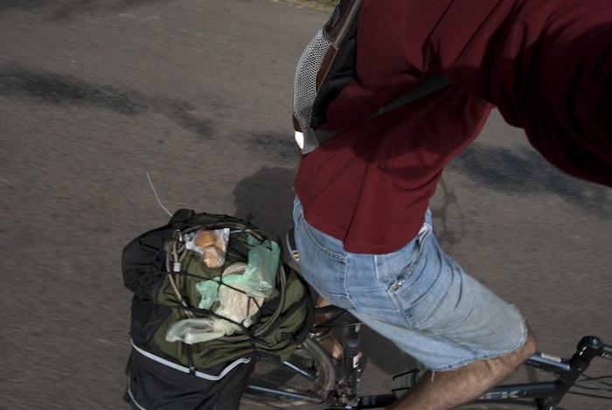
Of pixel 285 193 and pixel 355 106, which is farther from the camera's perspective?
pixel 285 193

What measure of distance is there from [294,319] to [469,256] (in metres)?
1.93

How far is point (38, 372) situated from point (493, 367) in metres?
1.89

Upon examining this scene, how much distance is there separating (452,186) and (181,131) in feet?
6.54

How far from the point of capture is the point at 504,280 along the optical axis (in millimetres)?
3232

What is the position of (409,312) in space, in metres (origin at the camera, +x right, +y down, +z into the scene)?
(0.29, 0.30, 1.52)

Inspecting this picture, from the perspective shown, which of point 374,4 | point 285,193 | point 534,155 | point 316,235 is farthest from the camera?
point 534,155

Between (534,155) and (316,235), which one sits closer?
(316,235)

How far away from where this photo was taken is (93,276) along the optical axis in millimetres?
2809

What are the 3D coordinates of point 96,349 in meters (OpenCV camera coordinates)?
(-0.97, 0.67, 2.50)

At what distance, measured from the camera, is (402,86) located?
3.75 feet

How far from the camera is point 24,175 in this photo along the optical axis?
3309 millimetres

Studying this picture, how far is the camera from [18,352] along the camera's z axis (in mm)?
2410

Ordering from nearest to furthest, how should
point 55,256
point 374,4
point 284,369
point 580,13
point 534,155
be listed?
point 580,13
point 374,4
point 284,369
point 55,256
point 534,155

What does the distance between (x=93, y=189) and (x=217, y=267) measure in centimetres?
192

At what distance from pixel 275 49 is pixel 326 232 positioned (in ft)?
13.3

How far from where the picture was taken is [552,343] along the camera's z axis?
2.90 m

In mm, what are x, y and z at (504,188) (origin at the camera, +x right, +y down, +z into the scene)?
(1439, -121, 3912)

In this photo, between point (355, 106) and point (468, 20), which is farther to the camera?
point (355, 106)

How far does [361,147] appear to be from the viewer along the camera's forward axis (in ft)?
4.32

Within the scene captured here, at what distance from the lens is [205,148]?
149 inches

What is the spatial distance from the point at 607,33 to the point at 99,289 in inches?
101

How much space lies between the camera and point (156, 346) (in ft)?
5.76
